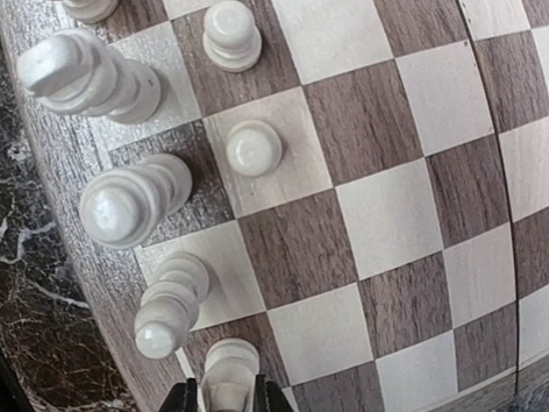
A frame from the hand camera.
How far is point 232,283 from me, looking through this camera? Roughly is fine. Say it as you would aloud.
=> One hundred eighteen millimetres
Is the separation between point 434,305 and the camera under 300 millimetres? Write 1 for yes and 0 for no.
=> 1
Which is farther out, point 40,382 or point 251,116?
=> Point 40,382
